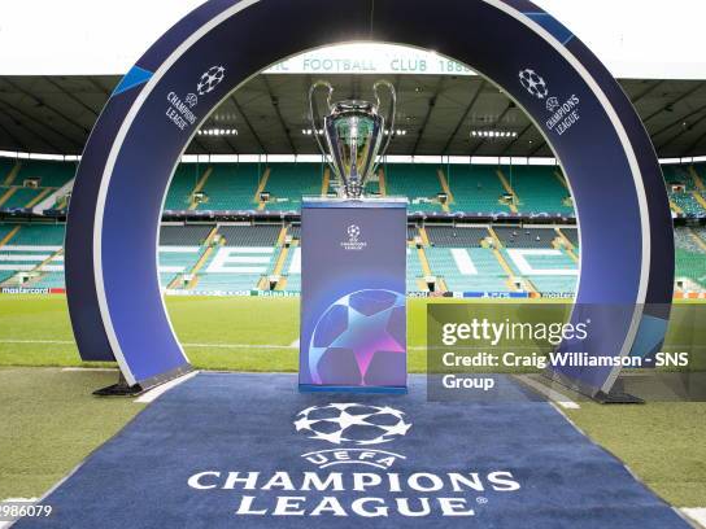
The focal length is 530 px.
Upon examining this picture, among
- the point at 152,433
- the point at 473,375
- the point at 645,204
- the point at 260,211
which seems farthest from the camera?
the point at 260,211

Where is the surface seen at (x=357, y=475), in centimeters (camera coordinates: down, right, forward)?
(116, 3, 288)

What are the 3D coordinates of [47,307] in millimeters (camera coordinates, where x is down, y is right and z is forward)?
(1355, -9525, 16423)

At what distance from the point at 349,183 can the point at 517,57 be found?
197cm

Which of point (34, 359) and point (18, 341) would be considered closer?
point (34, 359)

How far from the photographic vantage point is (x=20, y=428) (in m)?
3.80

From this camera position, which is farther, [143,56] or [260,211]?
[260,211]

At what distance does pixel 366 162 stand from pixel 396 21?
4.53 ft

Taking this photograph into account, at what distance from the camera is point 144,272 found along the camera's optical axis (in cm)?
533

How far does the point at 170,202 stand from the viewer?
35.4 metres

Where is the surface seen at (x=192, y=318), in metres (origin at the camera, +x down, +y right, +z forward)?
(1.38, -4.12, 13.51)

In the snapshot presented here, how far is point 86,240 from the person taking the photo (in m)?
4.70

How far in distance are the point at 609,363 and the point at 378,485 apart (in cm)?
290

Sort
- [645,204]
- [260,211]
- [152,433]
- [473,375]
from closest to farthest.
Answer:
[152,433] < [645,204] < [473,375] < [260,211]

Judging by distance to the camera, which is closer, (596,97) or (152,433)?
(152,433)

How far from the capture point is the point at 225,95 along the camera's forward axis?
5456mm

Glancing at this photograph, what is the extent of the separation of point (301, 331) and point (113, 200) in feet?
6.93

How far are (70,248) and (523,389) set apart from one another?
442cm

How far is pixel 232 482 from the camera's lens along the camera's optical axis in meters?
2.78

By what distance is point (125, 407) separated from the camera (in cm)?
436

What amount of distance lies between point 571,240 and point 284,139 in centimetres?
1985

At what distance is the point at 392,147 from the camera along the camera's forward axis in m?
36.7

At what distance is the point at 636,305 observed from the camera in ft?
14.9
